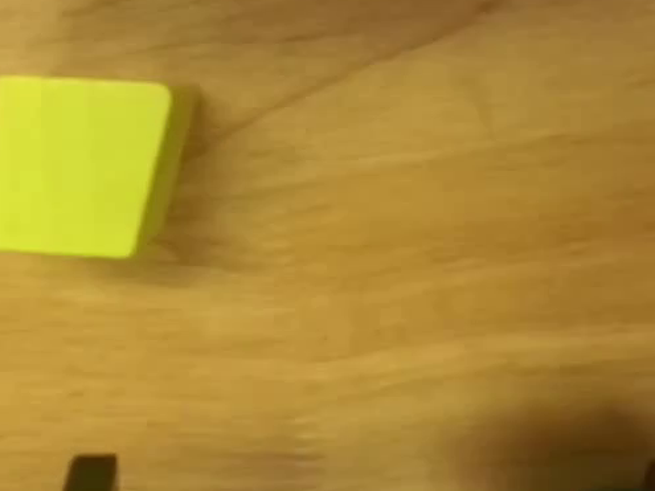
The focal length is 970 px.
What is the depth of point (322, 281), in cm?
19.2
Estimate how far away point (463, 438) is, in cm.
19.8
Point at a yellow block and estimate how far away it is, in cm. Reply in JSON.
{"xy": [72, 168], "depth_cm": 15.9}
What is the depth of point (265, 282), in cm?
19.4
